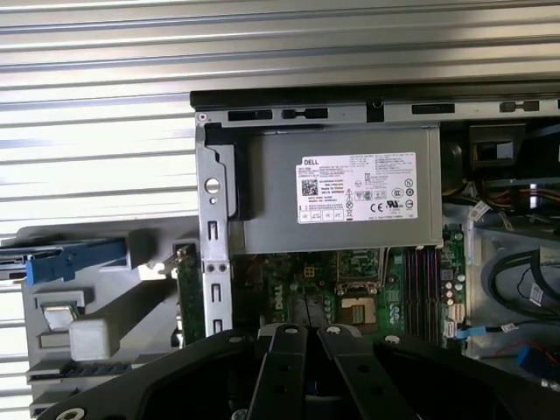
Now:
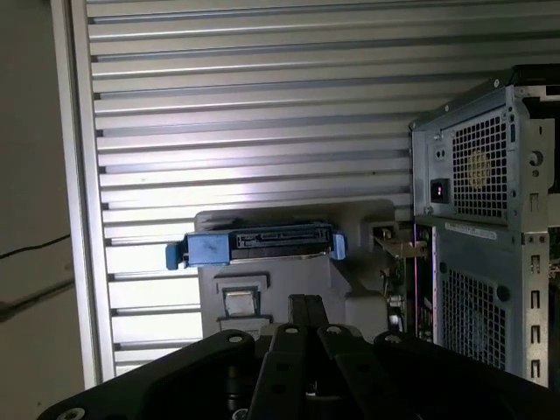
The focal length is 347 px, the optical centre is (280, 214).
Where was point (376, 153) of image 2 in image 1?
hidden
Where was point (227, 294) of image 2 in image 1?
[46, 309]
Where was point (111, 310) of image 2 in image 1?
out of view
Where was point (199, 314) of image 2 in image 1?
[22, 329]
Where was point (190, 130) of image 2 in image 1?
[12, 147]
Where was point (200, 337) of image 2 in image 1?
[27, 351]
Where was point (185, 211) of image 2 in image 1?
[10, 226]
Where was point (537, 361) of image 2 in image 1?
hidden
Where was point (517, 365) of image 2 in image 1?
hidden
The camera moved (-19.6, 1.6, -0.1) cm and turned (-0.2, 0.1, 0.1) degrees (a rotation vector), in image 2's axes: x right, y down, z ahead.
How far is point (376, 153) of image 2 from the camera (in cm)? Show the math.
Same point in image 1: hidden, so can't triangulate
Depth: about 37.6 cm
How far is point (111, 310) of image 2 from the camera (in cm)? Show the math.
Same point in image 1: out of view, so can't triangulate
Depth: about 38.4 cm
